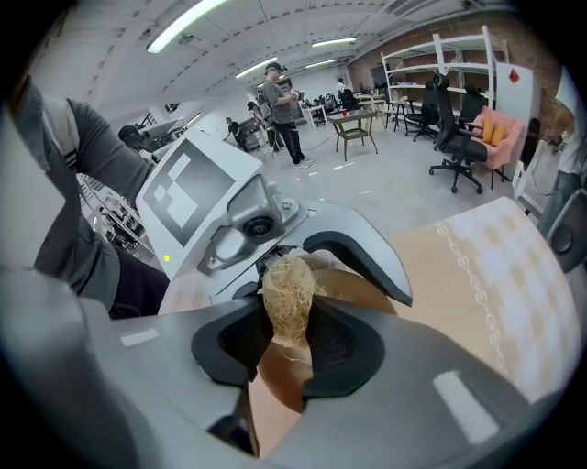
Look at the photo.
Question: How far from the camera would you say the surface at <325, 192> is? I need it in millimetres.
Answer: approx. 1676 mm

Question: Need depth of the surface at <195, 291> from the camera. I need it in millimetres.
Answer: approx. 240 mm

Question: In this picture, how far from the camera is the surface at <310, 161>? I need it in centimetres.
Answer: approx. 245.6 cm

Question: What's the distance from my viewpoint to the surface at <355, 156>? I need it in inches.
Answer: approx. 80.0 in

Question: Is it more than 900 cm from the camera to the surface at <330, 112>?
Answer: no

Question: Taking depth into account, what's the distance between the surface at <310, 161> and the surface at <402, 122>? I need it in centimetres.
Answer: approx. 282.3 cm

